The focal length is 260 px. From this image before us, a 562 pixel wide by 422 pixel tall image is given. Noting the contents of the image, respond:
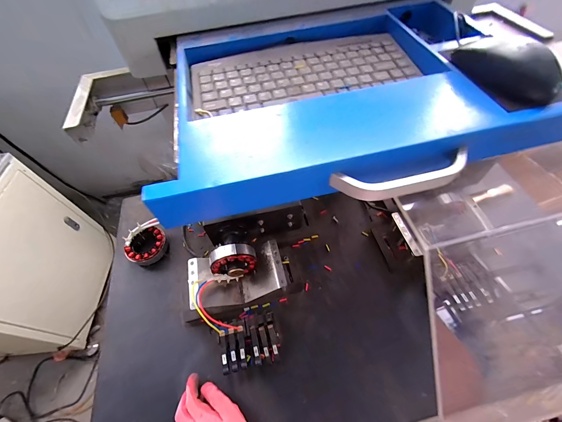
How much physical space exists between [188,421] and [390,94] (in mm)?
540

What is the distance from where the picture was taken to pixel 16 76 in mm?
1254

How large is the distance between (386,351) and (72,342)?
1.267 meters

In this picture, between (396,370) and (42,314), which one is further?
(42,314)

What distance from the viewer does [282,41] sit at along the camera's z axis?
389 millimetres

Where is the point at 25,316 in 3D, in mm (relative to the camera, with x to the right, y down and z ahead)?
(-923, 380, 934)

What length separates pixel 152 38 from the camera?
377mm

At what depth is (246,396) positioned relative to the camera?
43.7cm

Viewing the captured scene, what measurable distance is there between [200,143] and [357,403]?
46.8cm

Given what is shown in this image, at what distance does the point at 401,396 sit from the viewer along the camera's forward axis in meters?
0.425

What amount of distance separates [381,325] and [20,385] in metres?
1.705

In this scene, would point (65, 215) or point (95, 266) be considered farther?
point (95, 266)

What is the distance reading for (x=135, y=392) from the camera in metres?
0.451

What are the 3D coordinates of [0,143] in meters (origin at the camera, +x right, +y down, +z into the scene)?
(-1.374, -0.328, 1.267)

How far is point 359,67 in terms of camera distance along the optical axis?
0.349m

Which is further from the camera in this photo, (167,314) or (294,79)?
(167,314)

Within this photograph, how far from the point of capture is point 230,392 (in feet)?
1.445

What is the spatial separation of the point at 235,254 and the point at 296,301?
165 mm

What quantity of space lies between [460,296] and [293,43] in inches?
20.47

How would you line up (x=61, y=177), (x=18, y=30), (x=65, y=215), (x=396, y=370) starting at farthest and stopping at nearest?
(x=61, y=177)
(x=18, y=30)
(x=65, y=215)
(x=396, y=370)

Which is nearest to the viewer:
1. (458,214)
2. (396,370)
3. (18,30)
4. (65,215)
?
(396,370)

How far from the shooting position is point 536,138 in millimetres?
270

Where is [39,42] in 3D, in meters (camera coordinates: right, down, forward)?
(-1.193, -0.834, 1.280)
